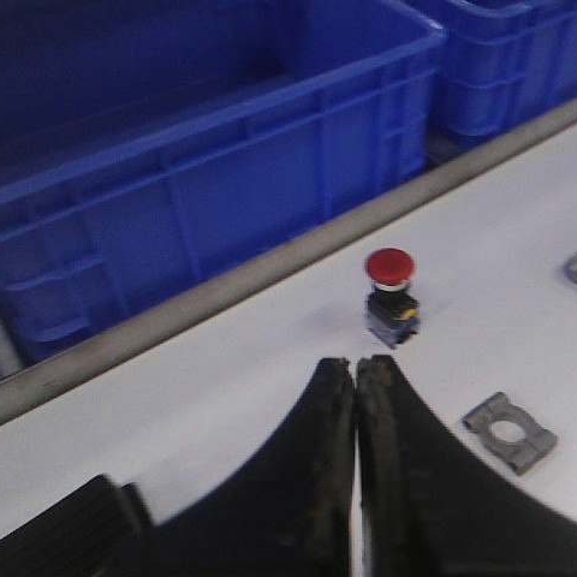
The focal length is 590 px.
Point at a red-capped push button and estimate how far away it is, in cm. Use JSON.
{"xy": [391, 267], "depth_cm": 44.4}
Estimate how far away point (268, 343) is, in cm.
49.5
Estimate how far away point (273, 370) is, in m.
0.472
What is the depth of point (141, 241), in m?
0.447
